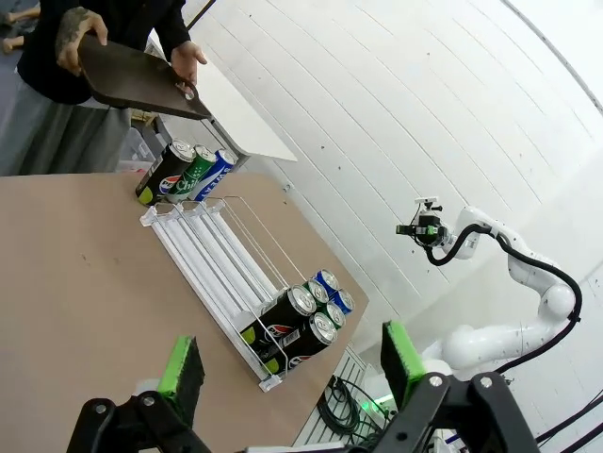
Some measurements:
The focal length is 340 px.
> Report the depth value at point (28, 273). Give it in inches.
The depth is 13.4 in.
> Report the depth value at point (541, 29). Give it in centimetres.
Point (541, 29) sits about 157.2 cm away.
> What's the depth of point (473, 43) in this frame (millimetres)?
1775 mm or so.
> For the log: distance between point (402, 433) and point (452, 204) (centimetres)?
About 207.5 cm.
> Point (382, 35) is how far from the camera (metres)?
Approximately 1.982 m.
